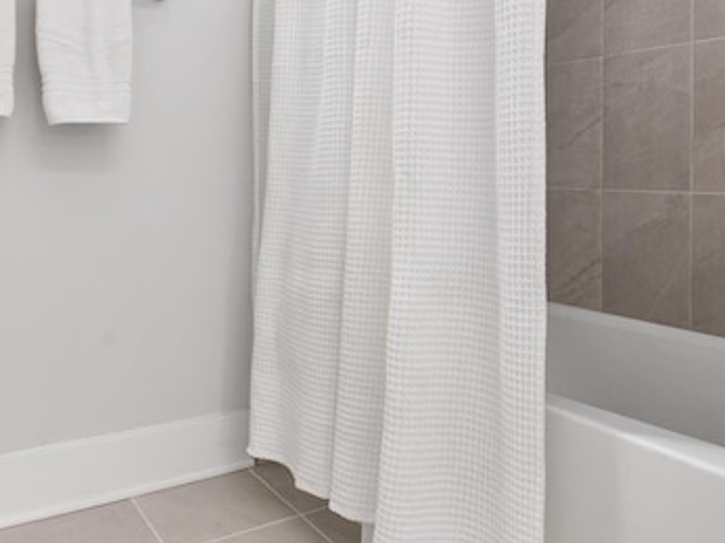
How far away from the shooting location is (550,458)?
4.03ft

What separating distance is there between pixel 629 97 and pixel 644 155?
0.17 metres

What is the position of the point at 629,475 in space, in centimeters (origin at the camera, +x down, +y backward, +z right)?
(30, -111, 40)

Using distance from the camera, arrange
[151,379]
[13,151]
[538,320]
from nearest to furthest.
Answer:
[538,320], [13,151], [151,379]

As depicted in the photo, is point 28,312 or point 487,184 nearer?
point 487,184

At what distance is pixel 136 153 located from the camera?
5.79 ft

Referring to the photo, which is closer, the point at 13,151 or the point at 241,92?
the point at 13,151

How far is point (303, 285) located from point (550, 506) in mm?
661

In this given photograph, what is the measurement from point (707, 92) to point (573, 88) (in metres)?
0.40

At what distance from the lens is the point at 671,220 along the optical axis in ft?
5.98

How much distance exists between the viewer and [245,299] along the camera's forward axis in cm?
201

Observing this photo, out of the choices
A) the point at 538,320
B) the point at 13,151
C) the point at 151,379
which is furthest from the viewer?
the point at 151,379

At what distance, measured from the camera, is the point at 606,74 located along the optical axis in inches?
75.0

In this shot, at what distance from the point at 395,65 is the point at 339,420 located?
71 cm

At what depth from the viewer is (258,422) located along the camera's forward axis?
173 cm

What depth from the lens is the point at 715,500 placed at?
1.00 meters

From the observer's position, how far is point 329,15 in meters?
1.42

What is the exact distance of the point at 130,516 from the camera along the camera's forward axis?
1763 millimetres

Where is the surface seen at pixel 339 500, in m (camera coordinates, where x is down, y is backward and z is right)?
(0.44, -1.43, -0.05)

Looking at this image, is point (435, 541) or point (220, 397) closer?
point (435, 541)

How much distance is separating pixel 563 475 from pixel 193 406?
1.11 metres

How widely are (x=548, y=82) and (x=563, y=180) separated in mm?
305

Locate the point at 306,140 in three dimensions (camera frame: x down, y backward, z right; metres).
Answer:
(-0.31, -1.58, -0.13)
